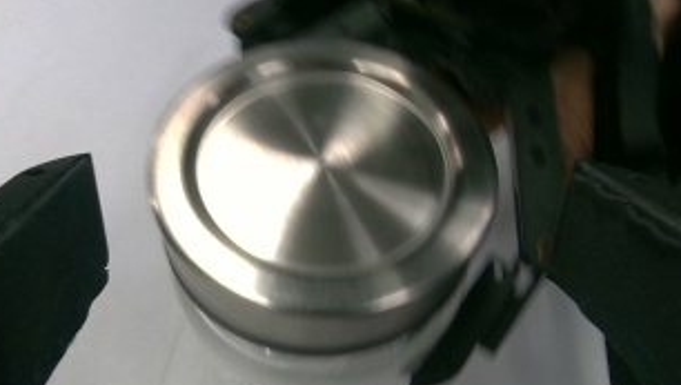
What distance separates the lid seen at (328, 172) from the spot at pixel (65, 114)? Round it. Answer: about 27 centimeters
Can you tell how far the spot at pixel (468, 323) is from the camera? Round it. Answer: about 12 centimeters
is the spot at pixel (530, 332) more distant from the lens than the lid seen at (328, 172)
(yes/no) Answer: yes
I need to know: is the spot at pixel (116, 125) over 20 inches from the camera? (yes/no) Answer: no
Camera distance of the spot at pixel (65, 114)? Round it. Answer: about 30 centimeters
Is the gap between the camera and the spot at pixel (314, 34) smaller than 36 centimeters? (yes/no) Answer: yes
